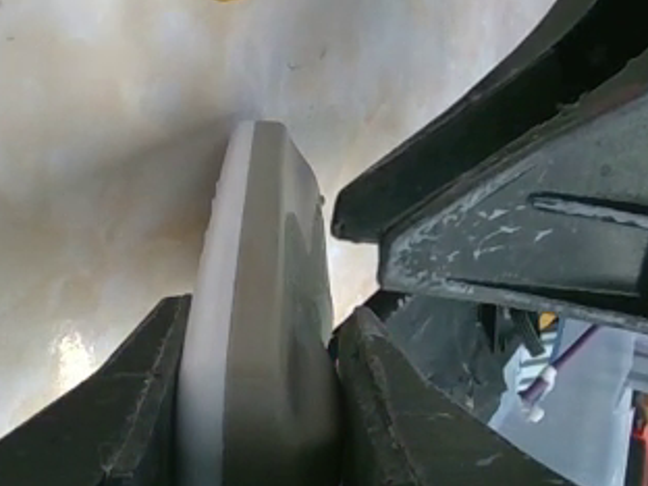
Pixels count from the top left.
Query: From this vantage point, how far off is pixel (x=281, y=40)?
Result: about 23.5 cm
Query: Say which is more distant from the camera: pixel (x=146, y=225) or pixel (x=447, y=349).
Result: pixel (x=447, y=349)
Query: Which is closer to where the photo was taken from, pixel (x=497, y=48) or pixel (x=642, y=79)?
Result: pixel (x=642, y=79)
Query: How far into the scene is pixel (x=511, y=206), counting from the camera?
Result: about 19.3 cm
